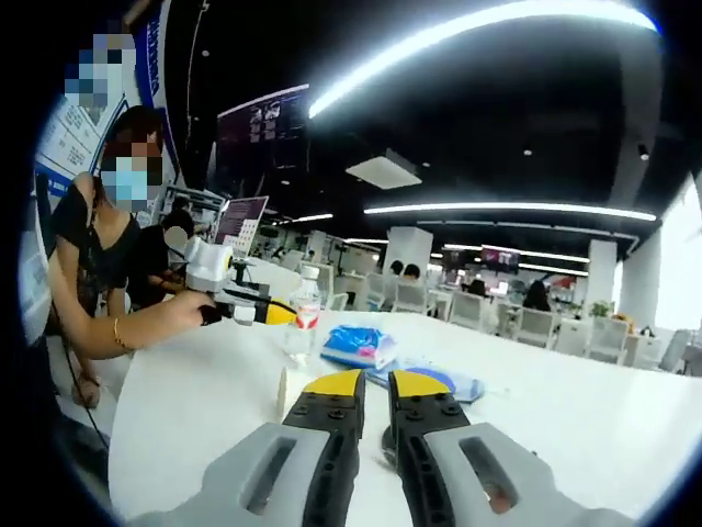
<question>How long would a straight line from the point at column 272, row 280 to the point at column 403, row 220 be, in feet? No need to be exact.</question>
<answer>12 ft</answer>
<question>I'd like the distance from the camera to the point at column 272, row 280. Use feet. No need to be exact.</question>
<answer>7 ft</answer>
<question>If I'm looking through this camera, how far away is the point at column 395, row 183, in feet? No need to be exact.</question>
<answer>13 ft</answer>
<question>Work out which of the point at column 403, row 220 and the point at column 407, row 391 is closer to the camera.</question>
<answer>the point at column 407, row 391</answer>
<question>When you look at this picture and think about how far things are from the camera, which would you say is nearer, the point at column 265, row 343 or the point at column 363, row 142?</question>
<answer>the point at column 265, row 343</answer>
<question>Find the distance between the point at column 272, row 334 and the point at column 395, row 183. Use feet. No need to be exact.</question>
<answer>13 ft</answer>
<question>Calculate the distance from the point at column 407, row 391 to the point at column 363, row 142. Use feet. No need to be exact.</question>
<answer>12 ft</answer>
